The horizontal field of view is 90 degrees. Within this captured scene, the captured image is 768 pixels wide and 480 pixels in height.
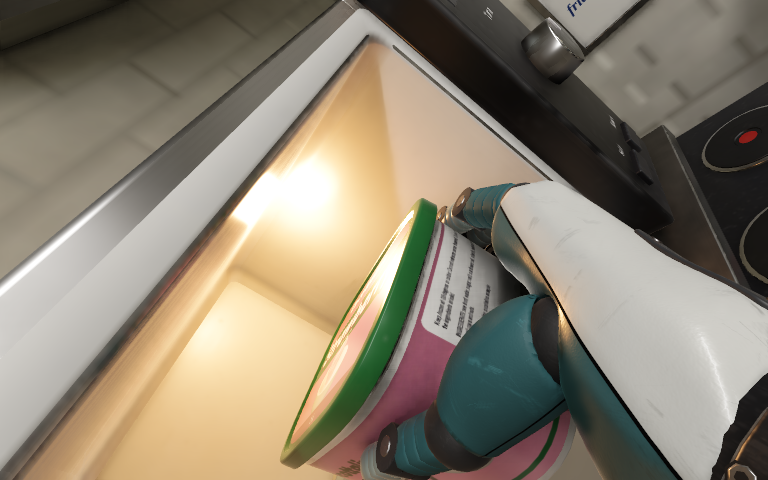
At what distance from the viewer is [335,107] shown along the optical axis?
266 mm

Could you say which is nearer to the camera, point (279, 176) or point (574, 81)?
point (279, 176)

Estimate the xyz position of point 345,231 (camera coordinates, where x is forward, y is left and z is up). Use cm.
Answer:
(35.9, 3.6, 0.8)

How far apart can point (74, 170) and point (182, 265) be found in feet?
1.577

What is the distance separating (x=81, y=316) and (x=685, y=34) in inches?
67.91

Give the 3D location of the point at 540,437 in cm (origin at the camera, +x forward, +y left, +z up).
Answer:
(14.7, -5.9, -7.5)

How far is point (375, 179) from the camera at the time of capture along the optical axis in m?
0.308

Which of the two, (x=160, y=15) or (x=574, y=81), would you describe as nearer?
(x=574, y=81)

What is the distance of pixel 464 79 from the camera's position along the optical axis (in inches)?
9.76

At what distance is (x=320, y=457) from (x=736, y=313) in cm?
18.2

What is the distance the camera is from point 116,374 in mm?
101

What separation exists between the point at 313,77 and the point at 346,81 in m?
0.079

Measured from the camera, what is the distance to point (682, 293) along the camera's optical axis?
71 millimetres

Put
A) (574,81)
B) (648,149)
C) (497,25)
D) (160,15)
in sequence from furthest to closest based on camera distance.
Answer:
(160,15) → (648,149) → (574,81) → (497,25)

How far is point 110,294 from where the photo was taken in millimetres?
89

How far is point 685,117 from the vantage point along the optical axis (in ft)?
4.720

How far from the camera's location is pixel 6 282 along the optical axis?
81mm

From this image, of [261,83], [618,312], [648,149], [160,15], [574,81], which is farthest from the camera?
[160,15]

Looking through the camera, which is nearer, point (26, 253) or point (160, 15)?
point (26, 253)

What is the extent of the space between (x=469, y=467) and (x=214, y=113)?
137mm

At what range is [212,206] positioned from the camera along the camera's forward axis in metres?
0.114

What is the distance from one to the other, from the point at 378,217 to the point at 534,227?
0.231m

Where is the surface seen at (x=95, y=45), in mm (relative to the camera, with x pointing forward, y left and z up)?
(555, 413, 279)
